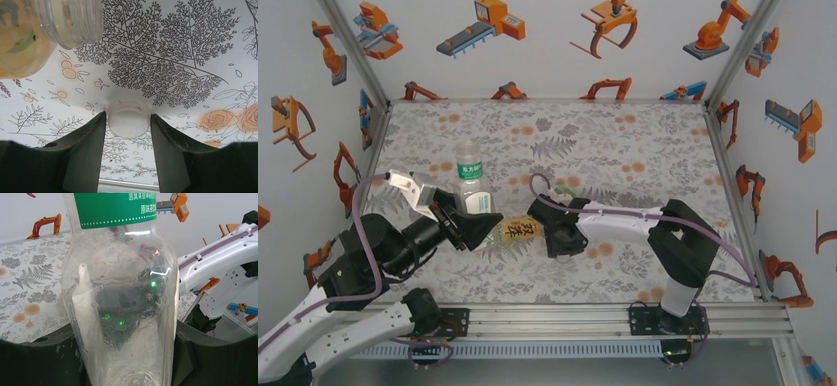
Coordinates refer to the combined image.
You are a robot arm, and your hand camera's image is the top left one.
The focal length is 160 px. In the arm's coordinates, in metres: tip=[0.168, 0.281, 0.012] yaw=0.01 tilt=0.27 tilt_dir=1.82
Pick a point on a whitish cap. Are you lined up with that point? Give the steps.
Whitish cap: pixel (128, 122)
Going straight down, the gripper lands at: (127, 116)
Gap right in the picture ≈ 0.001 m
Gap up in the picture ≈ 0.004 m
Picture right, in the arm's axes = (cos(yaw), sin(yaw)) = (cos(0.01), sin(0.01)) = (1.000, 0.010)
Picture up, in the arm's axes = (-sin(yaw), cos(yaw)) = (-0.010, 1.000)
Move = gap right · picture right + gap up · picture up = 0.001 · (1.000, 0.010) + 0.004 · (-0.010, 1.000) = (0.001, 0.004) m
Goal = tip + move = (0.168, 0.281) + (0.001, 0.004) = (0.169, 0.285) m
Length of the move = √(0.001² + 0.004²) = 0.004 m
Lined up (within 0.02 m)? 0.004 < 0.02, so yes
